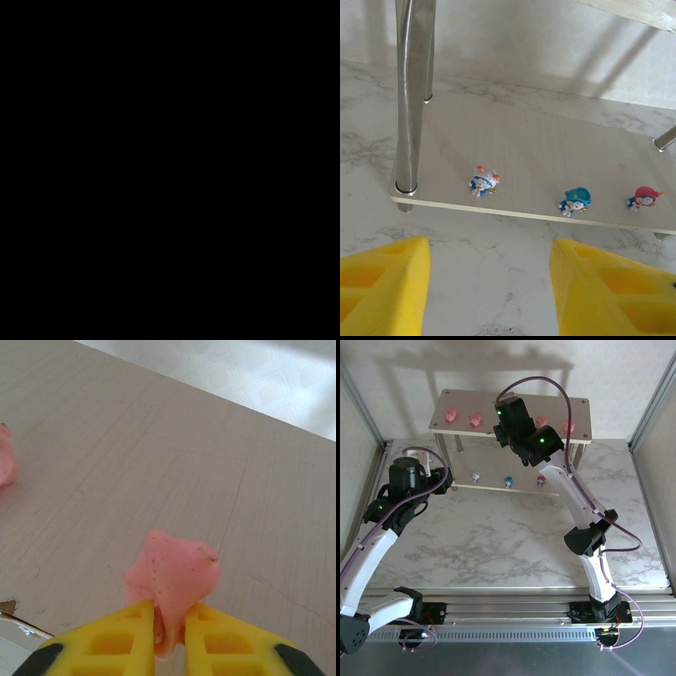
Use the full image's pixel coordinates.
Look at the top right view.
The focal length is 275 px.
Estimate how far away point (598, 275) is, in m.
0.068
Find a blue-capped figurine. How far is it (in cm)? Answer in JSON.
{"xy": [574, 200], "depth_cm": 36.4}
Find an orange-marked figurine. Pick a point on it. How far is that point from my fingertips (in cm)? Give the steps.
Where the fingertips would meet: at (491, 252), depth ~ 9.5 cm
Orange-marked figurine: at (484, 182), depth ~ 34.1 cm
Ahead = object depth - fingertip depth = 34.1 - 9.5 = 24.6 cm
Right of the fingertips ~ -0.6 cm
Down from the fingertips ~ -1.0 cm
Distance = sqrt(ahead**2 + right**2 + down**2) = sqrt(24.6**2 + (-0.6)**2 + (-1.0)**2) = 24.6 cm
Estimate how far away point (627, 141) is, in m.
0.519
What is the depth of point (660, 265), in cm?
47.4
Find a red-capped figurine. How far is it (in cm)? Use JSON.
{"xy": [644, 199], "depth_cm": 40.9}
